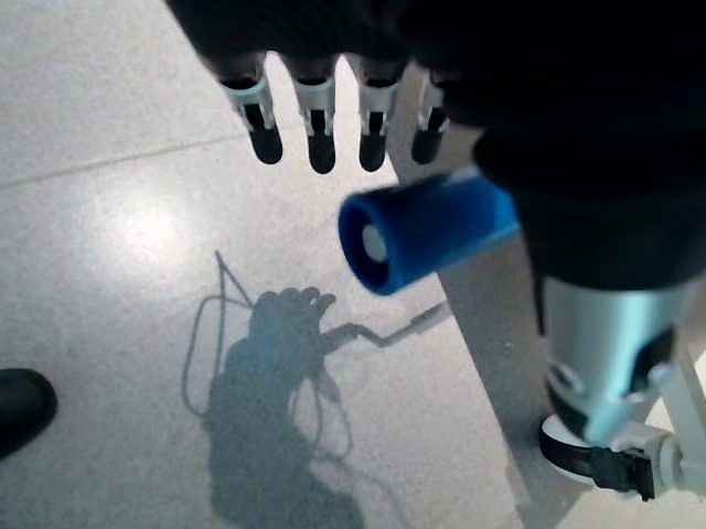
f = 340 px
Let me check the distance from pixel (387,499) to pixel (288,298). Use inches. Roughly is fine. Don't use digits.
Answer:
Eleven inches
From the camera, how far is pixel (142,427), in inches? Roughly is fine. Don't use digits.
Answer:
Thirteen inches
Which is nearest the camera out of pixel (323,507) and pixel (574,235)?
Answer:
Pixel (574,235)
